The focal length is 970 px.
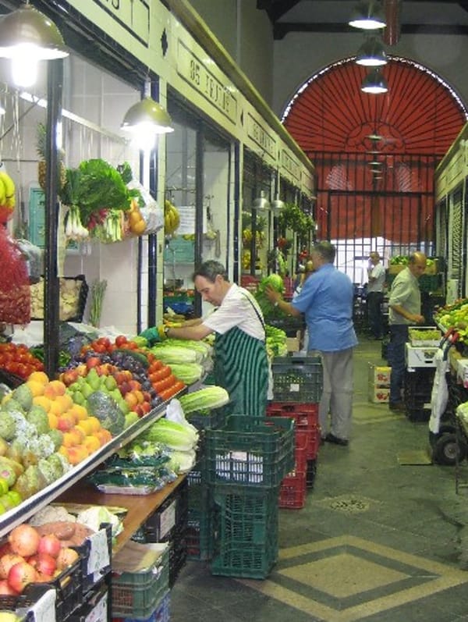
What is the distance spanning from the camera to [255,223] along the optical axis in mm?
13602

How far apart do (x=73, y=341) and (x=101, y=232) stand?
2.17ft

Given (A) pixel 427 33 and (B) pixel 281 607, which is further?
(A) pixel 427 33

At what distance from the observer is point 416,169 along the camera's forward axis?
77.2ft

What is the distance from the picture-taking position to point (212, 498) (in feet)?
18.3

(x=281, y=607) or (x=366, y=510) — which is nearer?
(x=281, y=607)

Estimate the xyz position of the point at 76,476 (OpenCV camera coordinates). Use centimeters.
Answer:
(-60, 63, 370)

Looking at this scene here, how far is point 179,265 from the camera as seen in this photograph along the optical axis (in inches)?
405

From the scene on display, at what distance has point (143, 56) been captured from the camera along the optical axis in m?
6.57

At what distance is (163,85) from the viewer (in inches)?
282

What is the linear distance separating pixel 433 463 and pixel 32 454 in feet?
19.0

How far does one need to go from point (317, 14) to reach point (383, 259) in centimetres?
619

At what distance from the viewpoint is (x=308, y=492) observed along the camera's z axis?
25.0ft

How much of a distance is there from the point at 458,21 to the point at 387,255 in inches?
231

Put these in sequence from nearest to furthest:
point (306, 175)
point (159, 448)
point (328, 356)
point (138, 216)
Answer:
point (159, 448), point (138, 216), point (328, 356), point (306, 175)

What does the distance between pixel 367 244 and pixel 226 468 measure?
1887 cm

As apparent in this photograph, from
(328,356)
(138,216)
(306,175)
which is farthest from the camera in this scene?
(306,175)

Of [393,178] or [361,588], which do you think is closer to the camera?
[361,588]

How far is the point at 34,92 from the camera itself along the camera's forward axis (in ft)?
22.4

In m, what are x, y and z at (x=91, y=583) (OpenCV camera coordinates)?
(-0.48, 0.91, 3.25)

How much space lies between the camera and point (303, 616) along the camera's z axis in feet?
16.6

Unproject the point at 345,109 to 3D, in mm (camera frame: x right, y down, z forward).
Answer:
(2690, -4837, 23375)

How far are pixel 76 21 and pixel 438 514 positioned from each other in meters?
4.21
